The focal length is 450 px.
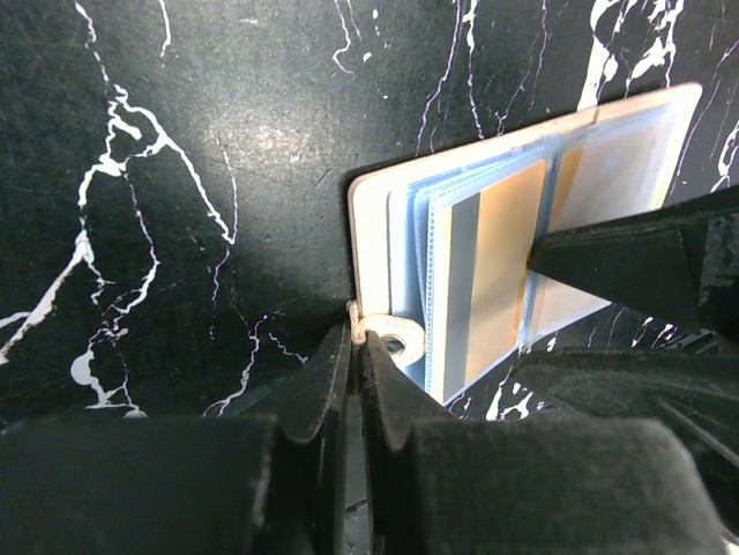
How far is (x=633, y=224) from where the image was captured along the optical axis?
0.494 feet

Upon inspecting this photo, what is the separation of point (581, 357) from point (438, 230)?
0.055 meters

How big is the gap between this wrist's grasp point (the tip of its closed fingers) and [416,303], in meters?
0.023

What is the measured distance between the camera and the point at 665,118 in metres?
0.185

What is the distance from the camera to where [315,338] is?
0.145m

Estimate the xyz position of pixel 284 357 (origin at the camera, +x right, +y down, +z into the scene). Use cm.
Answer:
(-2.4, 2.4, 14.2)

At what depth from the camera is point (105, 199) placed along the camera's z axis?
9.4 cm

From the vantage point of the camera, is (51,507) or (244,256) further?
(244,256)

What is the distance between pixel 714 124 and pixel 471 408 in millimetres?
180

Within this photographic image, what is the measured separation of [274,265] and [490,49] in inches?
3.38

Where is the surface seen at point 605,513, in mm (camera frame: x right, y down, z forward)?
(16, 15, 29)

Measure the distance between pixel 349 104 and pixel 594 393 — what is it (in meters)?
0.104

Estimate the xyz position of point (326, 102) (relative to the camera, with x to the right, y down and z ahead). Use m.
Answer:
(-0.008, -0.043, 0.109)

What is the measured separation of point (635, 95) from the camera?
17.2cm

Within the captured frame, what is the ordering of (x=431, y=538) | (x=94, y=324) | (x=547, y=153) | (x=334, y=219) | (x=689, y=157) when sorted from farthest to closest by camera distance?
(x=689, y=157) → (x=547, y=153) → (x=334, y=219) → (x=94, y=324) → (x=431, y=538)

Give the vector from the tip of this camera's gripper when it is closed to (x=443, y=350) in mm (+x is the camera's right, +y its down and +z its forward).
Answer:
(32, 7, 18)

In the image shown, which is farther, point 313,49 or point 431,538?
point 313,49

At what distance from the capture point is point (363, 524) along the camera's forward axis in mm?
219

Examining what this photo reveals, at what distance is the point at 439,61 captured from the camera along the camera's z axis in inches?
4.72

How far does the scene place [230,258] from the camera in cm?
11.6

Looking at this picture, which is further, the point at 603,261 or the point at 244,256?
the point at 603,261

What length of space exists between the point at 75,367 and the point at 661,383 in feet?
0.480

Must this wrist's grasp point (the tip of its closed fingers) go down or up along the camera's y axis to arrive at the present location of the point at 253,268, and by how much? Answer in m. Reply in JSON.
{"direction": "up", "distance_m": 0.022}

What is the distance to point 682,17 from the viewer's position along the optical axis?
0.165 metres

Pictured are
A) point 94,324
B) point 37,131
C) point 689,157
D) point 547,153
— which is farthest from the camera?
point 689,157

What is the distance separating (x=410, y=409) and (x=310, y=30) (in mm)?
83

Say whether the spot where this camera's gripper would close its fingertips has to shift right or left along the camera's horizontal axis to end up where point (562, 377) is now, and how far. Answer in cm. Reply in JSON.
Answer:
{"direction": "right", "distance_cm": 5.9}
